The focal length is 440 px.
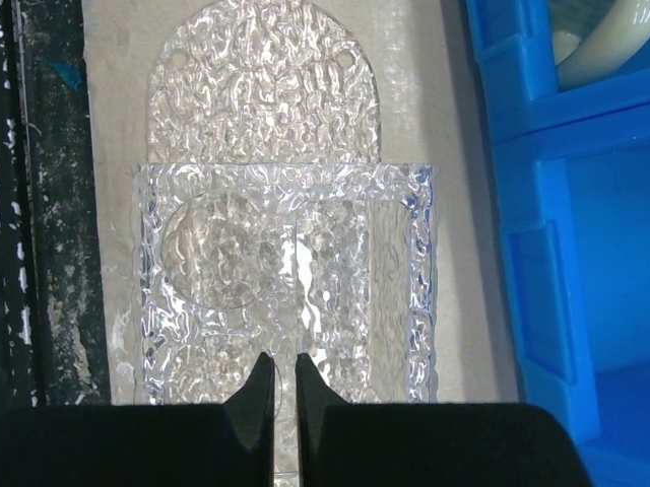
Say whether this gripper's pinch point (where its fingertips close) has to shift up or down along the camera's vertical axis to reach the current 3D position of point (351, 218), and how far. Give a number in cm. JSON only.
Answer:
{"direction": "up", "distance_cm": 4.6}

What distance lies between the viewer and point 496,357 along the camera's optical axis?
25.4 centimetres

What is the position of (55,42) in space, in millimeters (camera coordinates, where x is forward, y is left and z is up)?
(213, 136, 102)

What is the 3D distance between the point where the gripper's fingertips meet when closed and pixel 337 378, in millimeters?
24

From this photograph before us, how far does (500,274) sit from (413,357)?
5.09 inches

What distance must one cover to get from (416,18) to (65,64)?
0.185m

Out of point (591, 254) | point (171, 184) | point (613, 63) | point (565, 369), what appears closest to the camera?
point (171, 184)

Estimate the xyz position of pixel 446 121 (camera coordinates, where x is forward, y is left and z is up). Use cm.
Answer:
(24.3, -6.5, 6.6)

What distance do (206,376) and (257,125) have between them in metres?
0.131

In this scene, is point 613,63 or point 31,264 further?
point 31,264

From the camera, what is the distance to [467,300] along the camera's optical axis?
0.249 m

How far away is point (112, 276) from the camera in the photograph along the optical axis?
0.209m

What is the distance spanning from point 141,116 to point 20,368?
0.136 meters

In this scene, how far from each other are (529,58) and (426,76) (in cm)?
6.0

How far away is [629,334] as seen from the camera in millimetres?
267

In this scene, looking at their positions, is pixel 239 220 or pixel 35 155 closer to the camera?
pixel 239 220

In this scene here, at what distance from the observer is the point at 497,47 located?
0.203 m

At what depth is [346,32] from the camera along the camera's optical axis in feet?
0.757

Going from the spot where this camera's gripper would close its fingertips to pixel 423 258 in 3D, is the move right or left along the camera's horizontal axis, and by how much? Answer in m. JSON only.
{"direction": "right", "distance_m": 0.043}

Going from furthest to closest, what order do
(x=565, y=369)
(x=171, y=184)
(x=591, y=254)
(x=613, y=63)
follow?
(x=591, y=254) > (x=565, y=369) > (x=613, y=63) > (x=171, y=184)

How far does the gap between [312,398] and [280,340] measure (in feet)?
0.179

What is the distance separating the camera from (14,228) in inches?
7.83

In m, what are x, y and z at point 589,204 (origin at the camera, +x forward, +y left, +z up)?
(0.260, -0.150, 0.022)

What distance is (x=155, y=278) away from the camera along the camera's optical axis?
5.38 inches

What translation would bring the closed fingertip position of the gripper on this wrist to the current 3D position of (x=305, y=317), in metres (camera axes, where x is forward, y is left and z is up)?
(0.002, -0.006, 0.013)

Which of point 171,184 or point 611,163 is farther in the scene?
point 611,163

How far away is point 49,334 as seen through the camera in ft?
0.704
